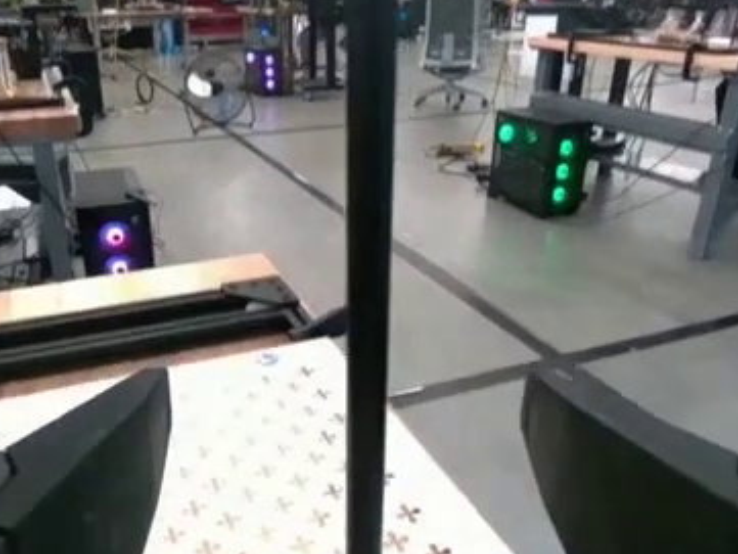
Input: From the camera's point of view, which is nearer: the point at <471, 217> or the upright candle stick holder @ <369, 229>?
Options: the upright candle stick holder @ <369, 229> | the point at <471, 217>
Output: the upright candle stick holder @ <369, 229>
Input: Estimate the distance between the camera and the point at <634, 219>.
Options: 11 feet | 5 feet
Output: 11 feet
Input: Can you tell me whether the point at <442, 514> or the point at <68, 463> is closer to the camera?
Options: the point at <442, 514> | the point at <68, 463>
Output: the point at <68, 463>
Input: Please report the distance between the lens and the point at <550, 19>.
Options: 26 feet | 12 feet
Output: 12 feet
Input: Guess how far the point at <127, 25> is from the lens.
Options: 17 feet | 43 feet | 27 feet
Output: 17 feet
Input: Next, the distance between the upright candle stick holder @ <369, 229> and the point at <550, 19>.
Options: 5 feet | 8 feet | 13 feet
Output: 13 feet
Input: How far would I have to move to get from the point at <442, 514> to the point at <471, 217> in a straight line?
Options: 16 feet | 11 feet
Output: 11 feet
